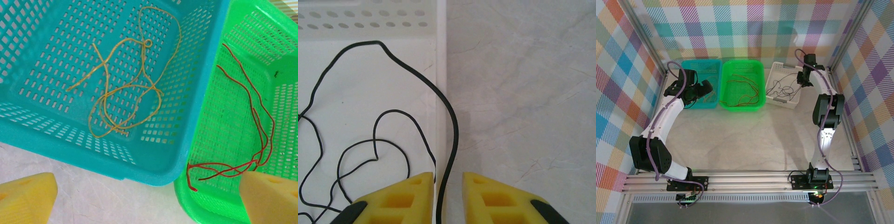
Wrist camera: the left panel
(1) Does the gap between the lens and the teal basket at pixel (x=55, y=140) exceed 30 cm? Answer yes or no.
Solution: no
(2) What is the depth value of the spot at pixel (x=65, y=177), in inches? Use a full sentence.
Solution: From the lens, the spot at pixel (x=65, y=177) is about 10.1 in away.
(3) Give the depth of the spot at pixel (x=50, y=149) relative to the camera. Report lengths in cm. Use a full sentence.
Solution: The camera sees the spot at pixel (x=50, y=149) at a depth of 16.2 cm.
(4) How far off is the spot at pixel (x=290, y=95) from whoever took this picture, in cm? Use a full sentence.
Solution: From the lens, the spot at pixel (x=290, y=95) is about 39.8 cm away.
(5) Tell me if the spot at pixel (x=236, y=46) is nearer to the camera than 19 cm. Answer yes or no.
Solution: no
